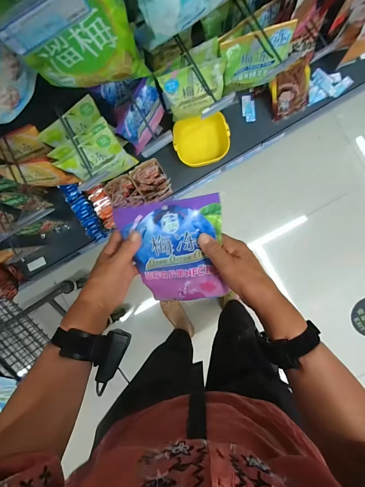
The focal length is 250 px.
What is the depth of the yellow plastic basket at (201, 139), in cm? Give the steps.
Opposite edges: (172, 140), (230, 140)
Actual span ≈ 23.9 cm
Span in pixels = 230 - 172 = 58 px
Depth = focal length * actual span / span in pixels = 250 * 23.9 / 58 = 103.0 cm
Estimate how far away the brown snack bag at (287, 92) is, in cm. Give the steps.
Opposite edges: (305, 57), (275, 120)
Actual span ≈ 26.7 cm
Span in pixels = sqrt((305 - 275)^2 + (120 - 57)^2) = 70 px
Depth = focal length * actual span / span in pixels = 250 * 26.7 / 70 = 95.4 cm
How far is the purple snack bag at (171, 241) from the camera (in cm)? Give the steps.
Opposite edges: (115, 224), (221, 208)
Actual span ≈ 17.5 cm
Span in pixels = sqrt((221 - 115)^2 + (224 - 208)^2) = 107 px
Depth = focal length * actual span / span in pixels = 250 * 17.5 / 107 = 40.9 cm
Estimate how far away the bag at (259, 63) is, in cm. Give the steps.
Opposite edges: (219, 50), (296, 26)
Actual span ≈ 21.2 cm
Span in pixels = sqrt((296 - 219)^2 + (50 - 26)^2) = 81 px
Depth = focal length * actual span / span in pixels = 250 * 21.2 / 81 = 65.4 cm
